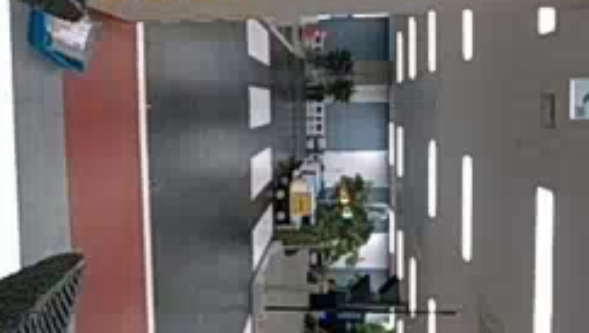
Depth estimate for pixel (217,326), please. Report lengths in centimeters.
about 504.2 cm

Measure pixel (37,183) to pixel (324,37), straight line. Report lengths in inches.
about 450.4 in

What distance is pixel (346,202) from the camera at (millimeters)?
about 10001 mm

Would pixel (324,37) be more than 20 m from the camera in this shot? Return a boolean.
false

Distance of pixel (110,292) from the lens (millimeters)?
about 2676 mm

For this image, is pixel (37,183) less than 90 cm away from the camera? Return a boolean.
false

